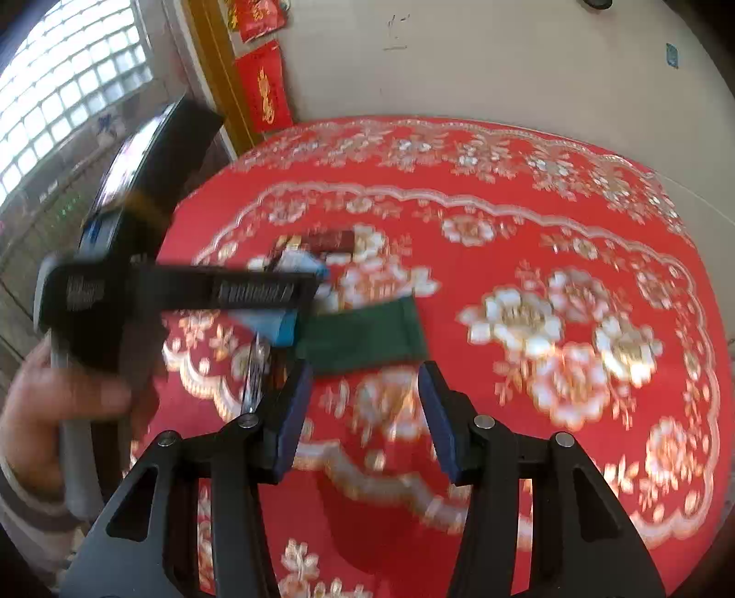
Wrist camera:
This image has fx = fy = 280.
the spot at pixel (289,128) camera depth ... 598 mm
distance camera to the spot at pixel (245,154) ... 526 mm
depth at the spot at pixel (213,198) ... 406 mm
